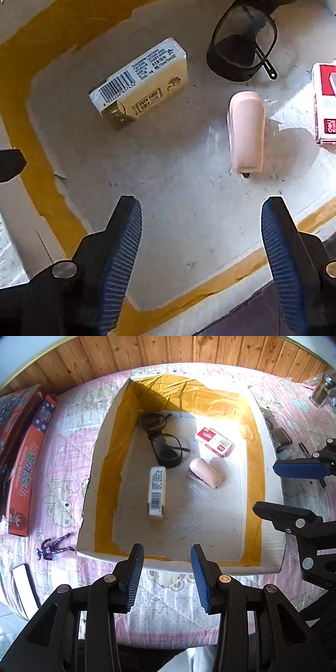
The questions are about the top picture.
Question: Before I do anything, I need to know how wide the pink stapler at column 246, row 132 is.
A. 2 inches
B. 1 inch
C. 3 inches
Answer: B

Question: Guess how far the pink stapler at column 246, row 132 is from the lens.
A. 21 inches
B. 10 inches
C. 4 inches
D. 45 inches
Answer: B

